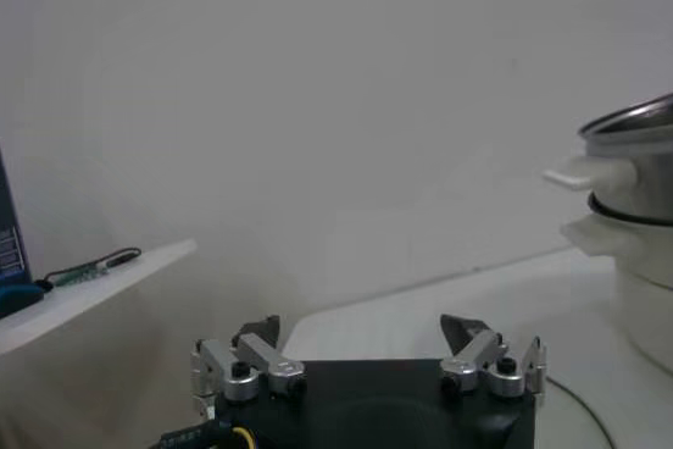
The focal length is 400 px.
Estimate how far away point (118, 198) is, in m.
0.77
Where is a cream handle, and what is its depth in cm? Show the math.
Pixel: (587, 172)
Opposite edges: (545, 171), (636, 175)
Size in the image = √((636 − 545)² + (175 − 171)²) = 91 px
Real size ≈ 7.9 cm
Distance = focal length × real size / size in the image = 400 × 7.9 / 91 = 34.7 cm
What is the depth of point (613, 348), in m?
0.40
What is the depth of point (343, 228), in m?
0.72
